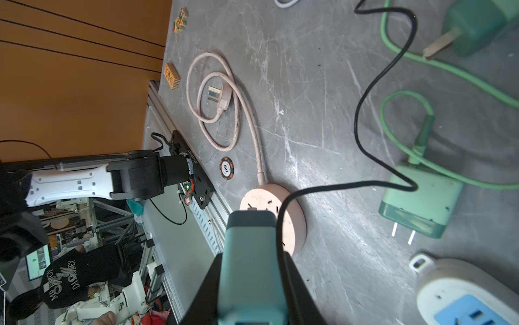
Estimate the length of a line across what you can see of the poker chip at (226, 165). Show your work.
Real span ≈ 4.0 cm
Edges: (226, 157), (226, 179)
Span in pixels = 179 − 157 = 22 px
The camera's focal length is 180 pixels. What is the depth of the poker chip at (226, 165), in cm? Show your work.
Depth = focal length × real span / span in pixels = 180 × 4.0 / 22 = 32.7 cm
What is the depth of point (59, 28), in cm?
39.1
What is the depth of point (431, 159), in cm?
15.2
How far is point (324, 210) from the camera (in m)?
0.220
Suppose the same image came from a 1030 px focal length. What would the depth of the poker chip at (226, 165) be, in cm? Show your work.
Depth = focal length × real span / span in pixels = 1030 × 4.0 / 22 = 187.3 cm
